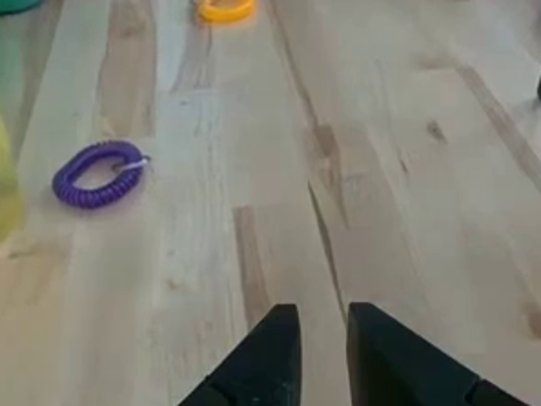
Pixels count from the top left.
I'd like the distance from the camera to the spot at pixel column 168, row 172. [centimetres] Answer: around 35.7 centimetres
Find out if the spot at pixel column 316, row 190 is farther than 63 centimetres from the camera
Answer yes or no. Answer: no
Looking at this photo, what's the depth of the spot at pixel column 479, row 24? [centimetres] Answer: around 45.5 centimetres
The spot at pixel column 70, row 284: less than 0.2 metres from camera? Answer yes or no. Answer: no
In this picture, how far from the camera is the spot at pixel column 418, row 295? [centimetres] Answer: around 27.2 centimetres
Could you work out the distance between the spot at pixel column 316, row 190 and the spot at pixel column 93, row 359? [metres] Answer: around 0.148 metres
